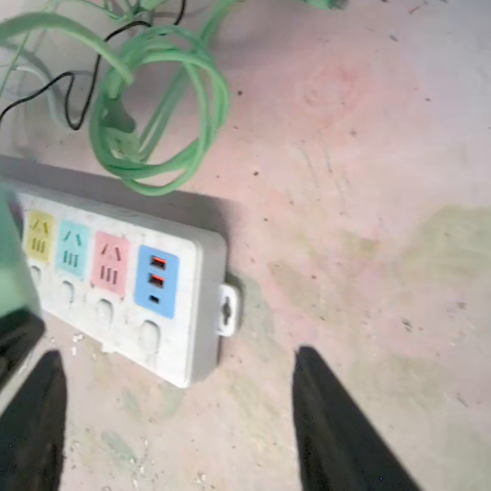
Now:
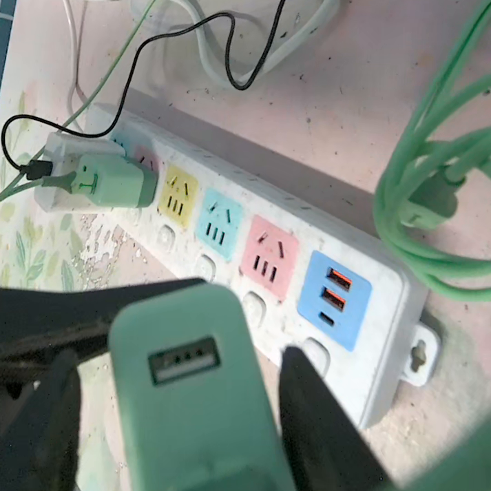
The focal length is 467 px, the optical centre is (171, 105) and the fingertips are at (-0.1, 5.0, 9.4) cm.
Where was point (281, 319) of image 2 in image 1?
[124, 313]
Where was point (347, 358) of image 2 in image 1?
[170, 326]
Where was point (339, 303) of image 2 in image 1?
[160, 282]
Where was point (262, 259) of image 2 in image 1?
[105, 268]
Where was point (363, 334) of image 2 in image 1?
[178, 301]
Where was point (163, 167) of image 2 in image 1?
[26, 214]
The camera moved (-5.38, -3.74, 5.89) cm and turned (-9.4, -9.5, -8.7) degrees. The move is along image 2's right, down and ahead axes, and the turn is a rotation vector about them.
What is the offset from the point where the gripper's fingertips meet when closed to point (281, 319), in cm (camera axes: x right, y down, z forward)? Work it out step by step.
Match in image 1: (124, 313)
Lens distortion: small
With the camera's turn undone = (124, 313) rotated by (9.4, 9.5, 8.7) degrees = (179, 223)
Shift in x = 179 - 281 = -102 px
Pixels from centre = 179 - 171 = 8 px
Depth = (focal length × move right - pixels from centre × move ahead) / shift = (467 × (-5.38) - 8 × 5.89) / (-102) = (-2512.46 - 47.12) / (-102) = -2559.58 / (-102) = 25.1 cm
Right of the camera ≈ 5.9 cm
Down from the camera ≈ 10.7 cm
Offset = (right, down, depth) - fingertips = (5.9, 10.7, 25.1) - (-0.1, 5.0, 9.4) = (6.0, 5.7, 15.7) cm
Would closing now pinch that exact spot? no
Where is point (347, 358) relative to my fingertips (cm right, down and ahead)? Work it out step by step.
Match in image 1: (170, 326)
Lens distortion: small
With the camera's turn undone = (170, 326) rotated by (9.4, 9.5, 8.7) degrees = (219, 243)
Shift in x = 219 - 347 = -128 px
Pixels from centre = 219 - 171 = 48 px
Depth = (focal length × move right - pixels from centre × move ahead) / shift = (467 × (-5.38) - 48 × 5.89) / (-128) = (-2512.46 - 282.72) / (-128) = -2795.18 / (-128) = 21.8 cm
Right of the camera ≈ 8.2 cm
Down from the camera ≈ 11.0 cm
Offset = (right, down, depth) - fingertips = (8.2, 11.0, 21.8) - (-0.1, 5.0, 9.4) = (8.3, 6.0, 12.4) cm
Would closing now pinch that exact spot? no
